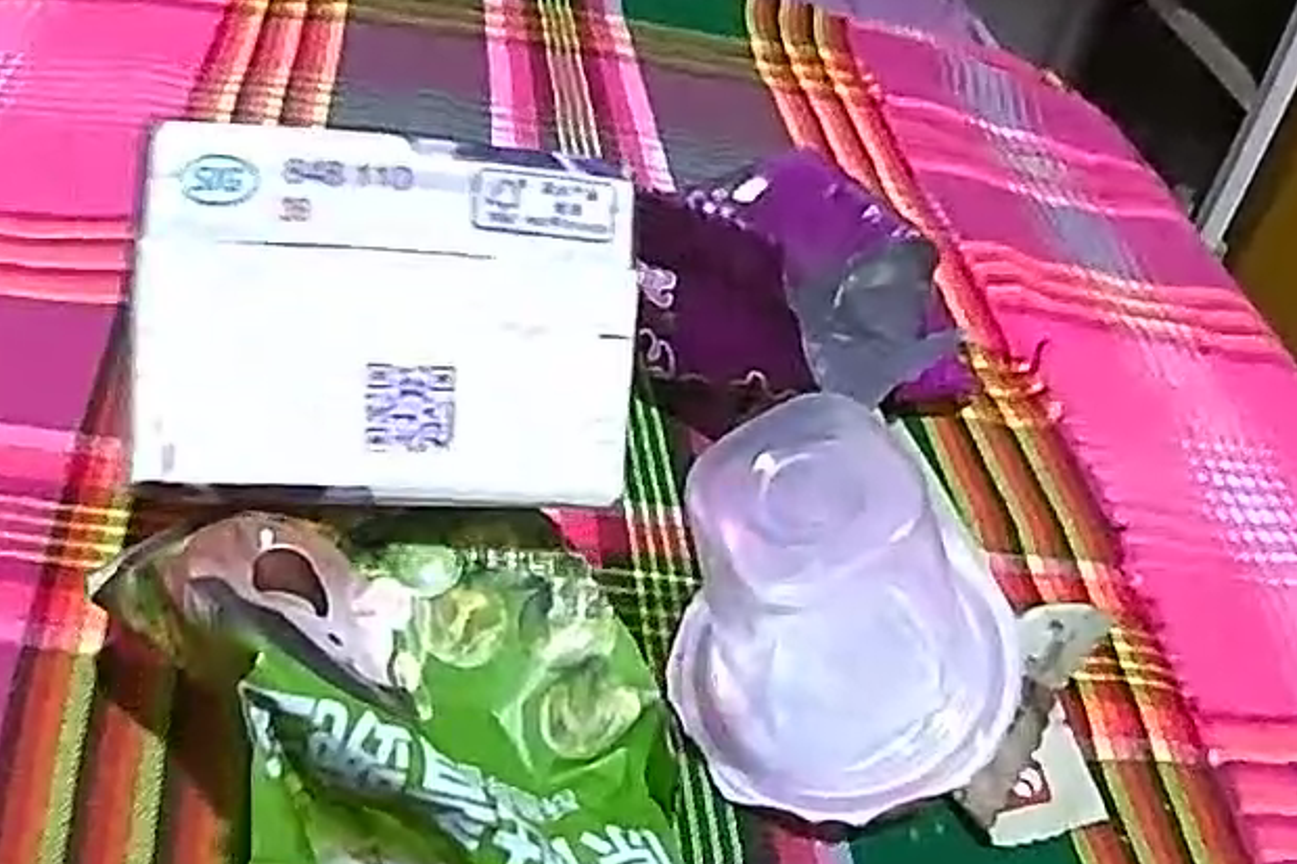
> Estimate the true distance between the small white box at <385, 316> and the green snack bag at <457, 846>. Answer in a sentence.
I get 52 millimeters.
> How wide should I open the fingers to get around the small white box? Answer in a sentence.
I'd say 50 millimeters.
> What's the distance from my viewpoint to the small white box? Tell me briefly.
Roughly 125 millimeters.
